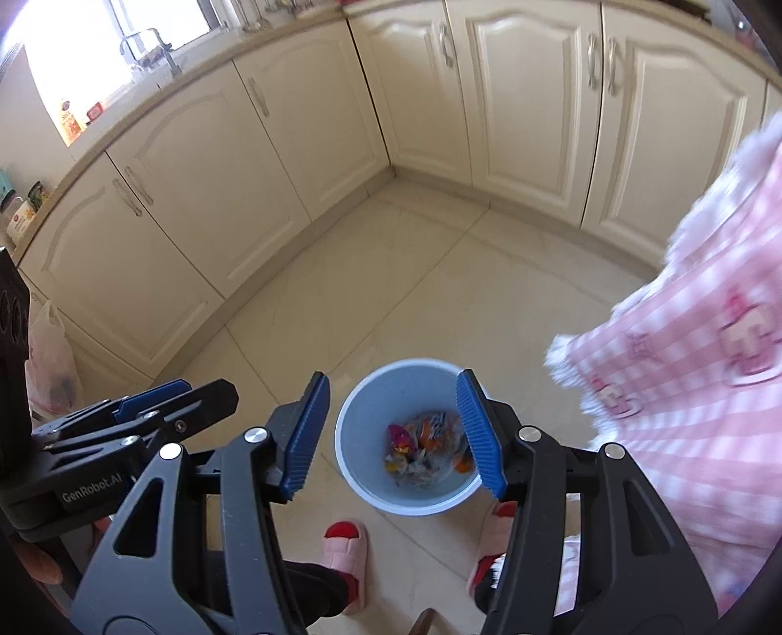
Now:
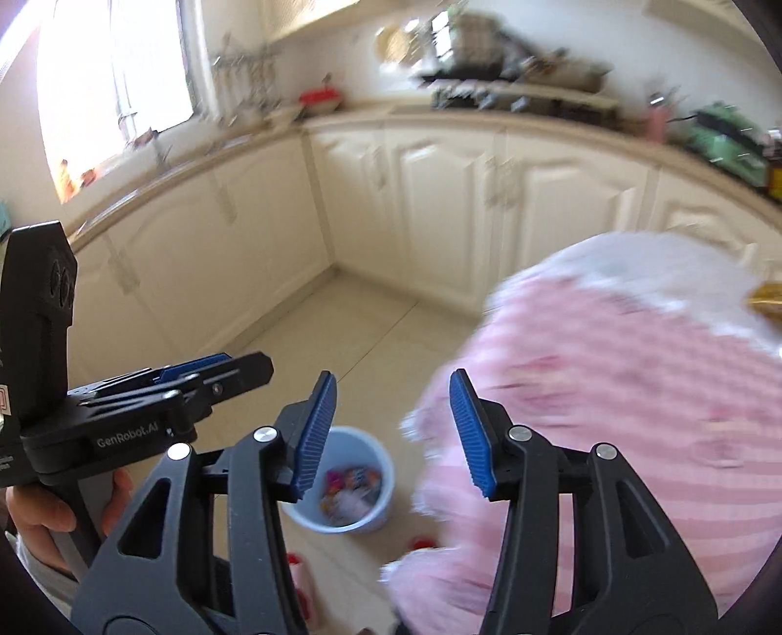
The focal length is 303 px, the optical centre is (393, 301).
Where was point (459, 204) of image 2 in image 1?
[551, 86]
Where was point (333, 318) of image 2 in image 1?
[391, 225]
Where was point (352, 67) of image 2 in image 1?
out of view
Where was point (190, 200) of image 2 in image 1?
[210, 97]
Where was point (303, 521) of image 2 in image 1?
[370, 502]
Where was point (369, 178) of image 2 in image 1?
[436, 55]
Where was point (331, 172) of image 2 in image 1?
[383, 58]
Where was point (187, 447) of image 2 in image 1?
on the gripper
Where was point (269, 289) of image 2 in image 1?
[314, 194]
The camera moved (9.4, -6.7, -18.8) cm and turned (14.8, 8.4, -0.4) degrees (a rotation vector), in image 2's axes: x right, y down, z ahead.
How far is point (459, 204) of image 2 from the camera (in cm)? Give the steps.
Match in image 1: (551, 86)
Lens distortion: too large to triangulate
Estimated depth: about 85.5 cm
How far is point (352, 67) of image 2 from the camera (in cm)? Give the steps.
Match in image 1: out of view, so can't triangulate
Estimated depth: about 130.3 cm
